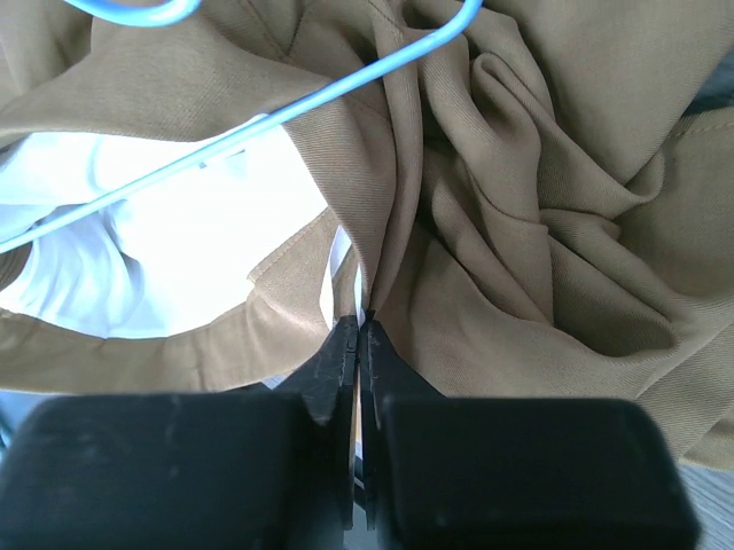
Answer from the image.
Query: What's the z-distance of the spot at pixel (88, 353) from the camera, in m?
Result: 0.263m
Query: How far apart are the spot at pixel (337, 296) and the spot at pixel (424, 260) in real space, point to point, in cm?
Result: 3.3cm
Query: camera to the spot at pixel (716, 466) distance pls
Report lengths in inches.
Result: 6.5in
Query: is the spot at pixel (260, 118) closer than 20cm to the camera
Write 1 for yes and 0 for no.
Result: 1
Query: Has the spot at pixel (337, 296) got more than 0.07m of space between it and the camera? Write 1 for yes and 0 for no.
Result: 1
